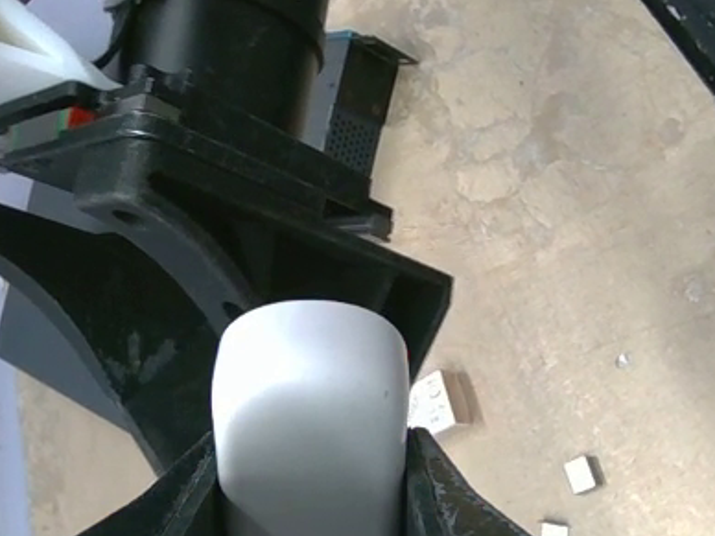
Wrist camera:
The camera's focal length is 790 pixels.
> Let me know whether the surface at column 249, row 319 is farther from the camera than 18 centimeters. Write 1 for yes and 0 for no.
0
